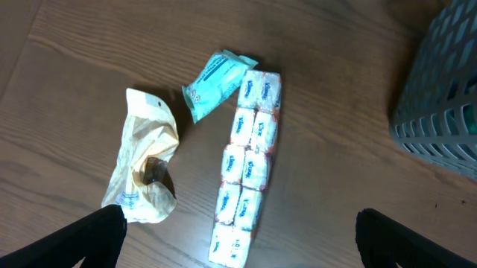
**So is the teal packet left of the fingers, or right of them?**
left

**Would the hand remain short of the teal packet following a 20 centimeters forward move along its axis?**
yes

